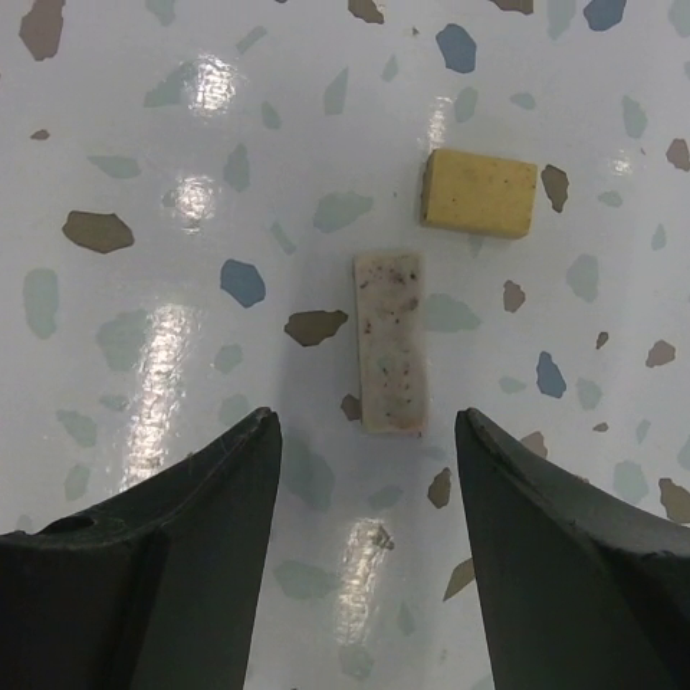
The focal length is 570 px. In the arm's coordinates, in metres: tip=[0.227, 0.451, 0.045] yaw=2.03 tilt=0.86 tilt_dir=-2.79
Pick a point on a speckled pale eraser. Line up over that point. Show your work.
Speckled pale eraser: at (388, 342)
Going straight down, the gripper lands at: (357, 411)
Gap right in the image ≈ 0.010 m
Gap up in the image ≈ 0.021 m
Image right, in the arm's axes = (cos(yaw), sin(yaw)) = (cos(2.03), sin(2.03)) = (-0.443, 0.896)
Image up, in the arm's axes = (-sin(yaw), cos(yaw)) = (-0.896, -0.443)
Move = gap right × image right + gap up × image up = 0.010 × (-0.443, 0.896) + 0.021 × (-0.896, -0.443) = (-0.023, 0.000) m
Target = tip + move = (0.227, 0.451) + (-0.023, 0.000) = (0.204, 0.451) m
Length of the move = √((-0.023)² + 0.000²) = 0.023 m
Lined up to begin with (within 0.02 m)? 0.023 ≥ 0.02, so no
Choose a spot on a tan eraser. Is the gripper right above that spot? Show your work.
Tan eraser: at (479, 191)
Going straight down, the gripper lands at: (357, 411)
Gap right in the image ≈ 0.037 m
Gap up in the image ≈ 0.065 m
Image right, in the arm's axes = (cos(yaw), sin(yaw)) = (cos(2.03), sin(2.03)) = (-0.443, 0.896)
Image up, in the arm's axes = (-sin(yaw), cos(yaw)) = (-0.896, -0.443)
Move = gap right × image right + gap up × image up = 0.037 × (-0.443, 0.896) + 0.065 × (-0.896, -0.443) = (-0.075, 0.004) m
Target = tip + move = (0.227, 0.451) + (-0.075, 0.004) = (0.152, 0.455) m
Length of the move = √((-0.075)² + 0.004²) = 0.075 m
Lined up (within 0.02 m)? 0.075 ≥ 0.02, so no
